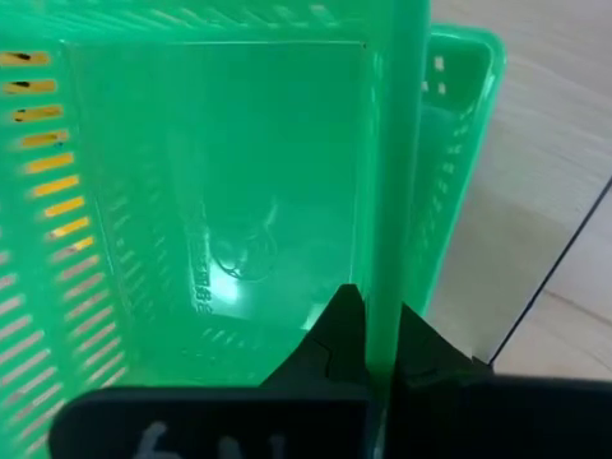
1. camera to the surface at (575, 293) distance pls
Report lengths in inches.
8.3 inches
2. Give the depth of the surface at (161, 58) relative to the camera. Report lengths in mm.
168 millimeters
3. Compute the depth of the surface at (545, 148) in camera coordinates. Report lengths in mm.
207 millimeters
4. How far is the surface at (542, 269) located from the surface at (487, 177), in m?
0.057 meters
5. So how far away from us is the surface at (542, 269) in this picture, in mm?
216 millimeters
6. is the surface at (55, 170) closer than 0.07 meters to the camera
Nope
